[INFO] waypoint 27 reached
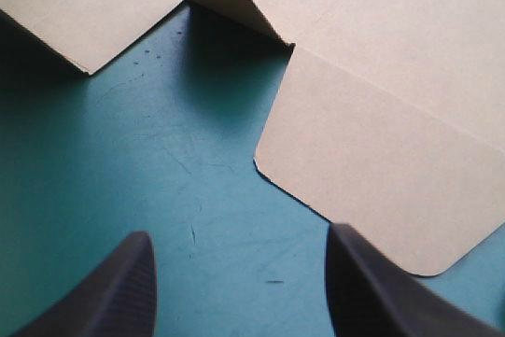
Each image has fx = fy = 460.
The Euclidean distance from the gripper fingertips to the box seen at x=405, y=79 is 243 mm.
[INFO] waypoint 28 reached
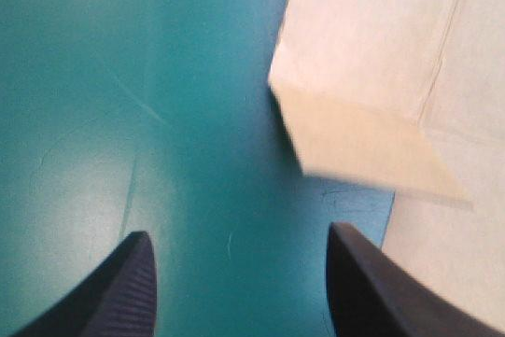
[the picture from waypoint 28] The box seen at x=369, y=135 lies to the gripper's right.
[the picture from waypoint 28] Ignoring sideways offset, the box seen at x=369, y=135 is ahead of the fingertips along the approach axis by 167 mm.
